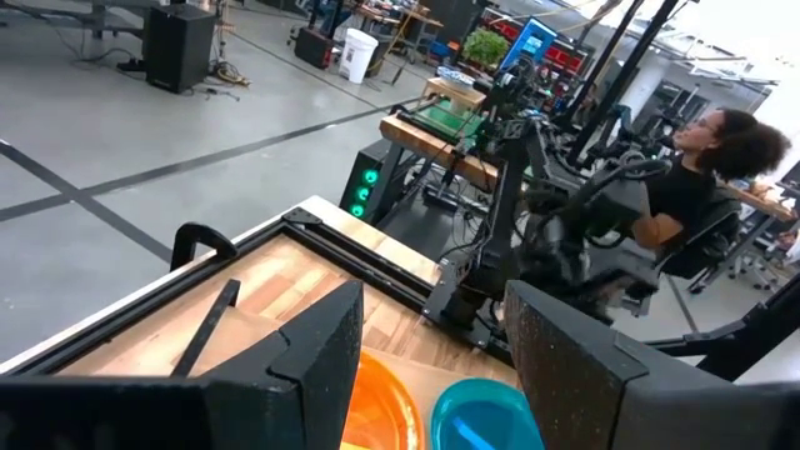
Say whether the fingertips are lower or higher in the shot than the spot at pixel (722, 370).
higher
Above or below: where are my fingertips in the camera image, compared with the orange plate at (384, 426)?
above
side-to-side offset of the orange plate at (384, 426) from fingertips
left: 2.6 cm
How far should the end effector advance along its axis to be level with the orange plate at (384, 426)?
16.8 cm
